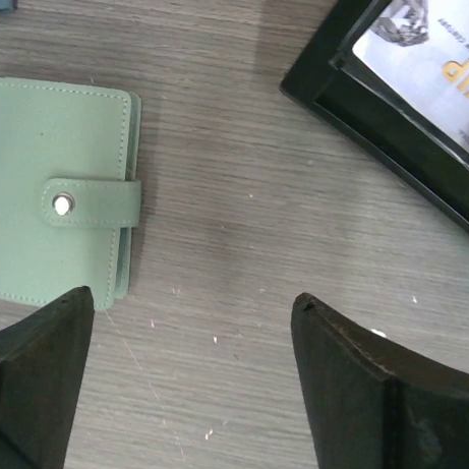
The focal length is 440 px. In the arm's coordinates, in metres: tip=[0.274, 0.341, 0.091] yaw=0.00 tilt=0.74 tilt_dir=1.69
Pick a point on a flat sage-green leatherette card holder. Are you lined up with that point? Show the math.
Flat sage-green leatherette card holder: pixel (53, 203)
Spot straight below the gripper: (208, 262)
Error right in the image ≈ -0.068 m
Error up in the image ≈ 0.031 m
Image right, in the arm's axes = (cos(yaw), sin(yaw)) = (cos(0.00), sin(0.00)) = (1.000, 0.000)
Image up, in the arm's axes = (-sin(yaw), cos(yaw)) = (0.000, 1.000)
Move = error right · image right + error up · image up = -0.068 · (1.000, 0.000) + 0.031 · (0.000, 1.000) = (-0.068, 0.031) m
New position = tip + move = (0.274, 0.341) + (-0.068, 0.031) = (0.206, 0.372) m
Length of the move = √((-0.068)² + 0.031²) = 0.075 m
Lined up (within 0.02 m)? 0.075 ≥ 0.02, so no
